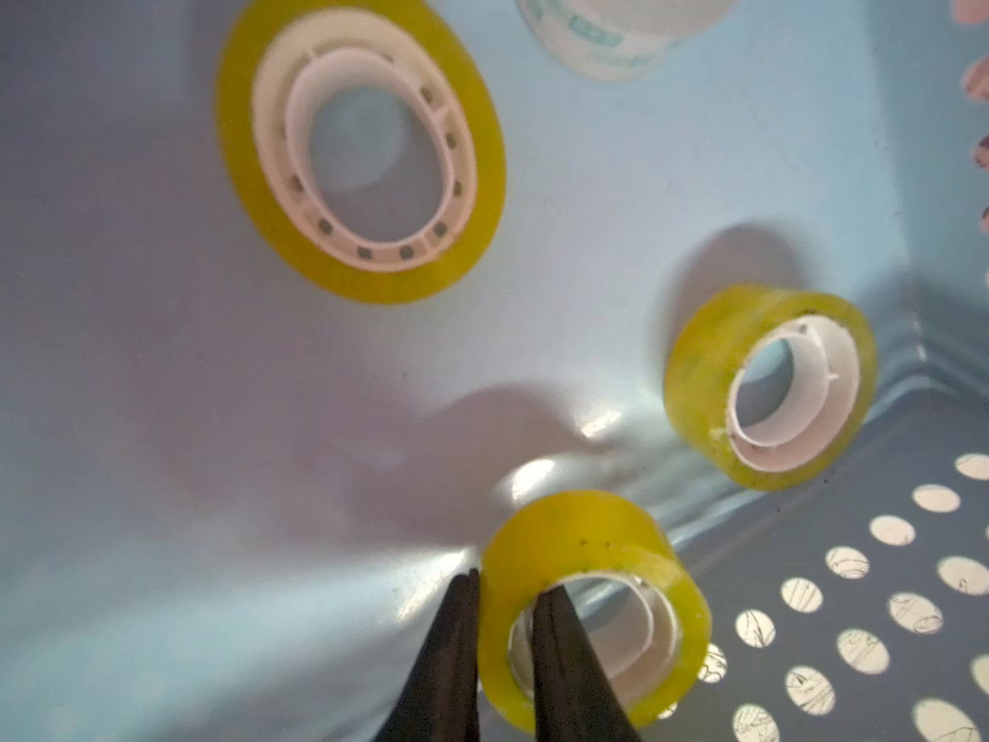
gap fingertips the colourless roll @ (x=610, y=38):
10.9 centimetres.
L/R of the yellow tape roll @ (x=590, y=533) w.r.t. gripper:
Right.
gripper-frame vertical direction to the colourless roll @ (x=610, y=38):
Up.
